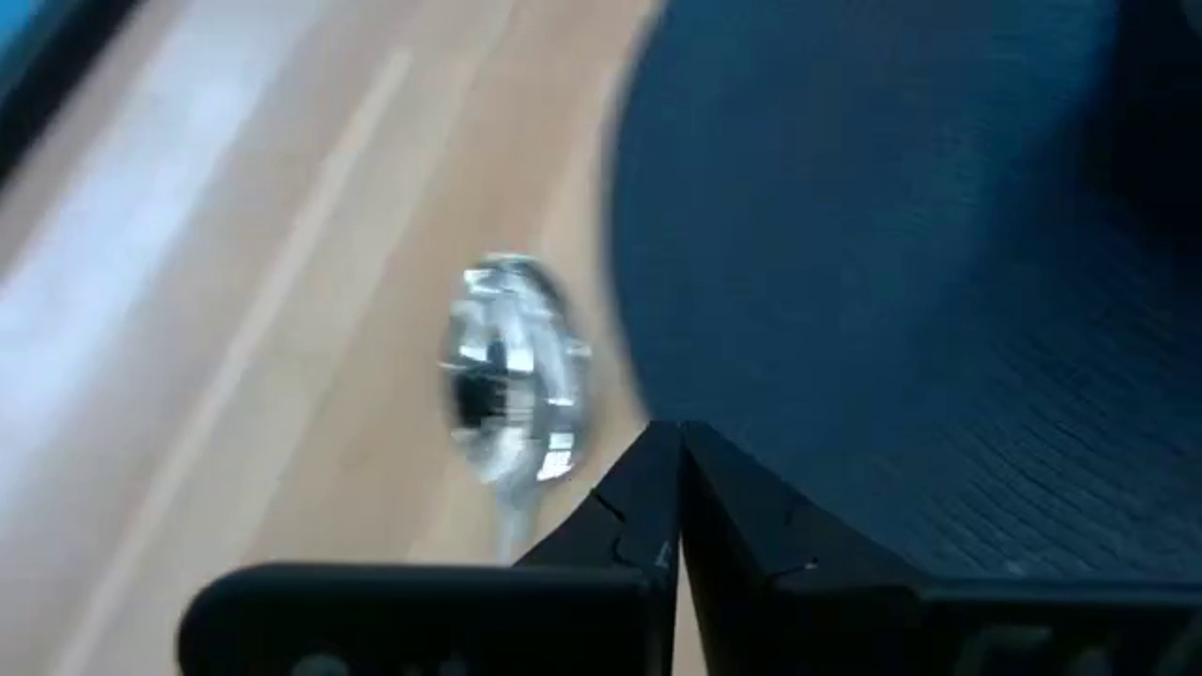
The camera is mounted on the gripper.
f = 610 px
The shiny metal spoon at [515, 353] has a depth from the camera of 180 mm.
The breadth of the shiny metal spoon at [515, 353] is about 41 mm.
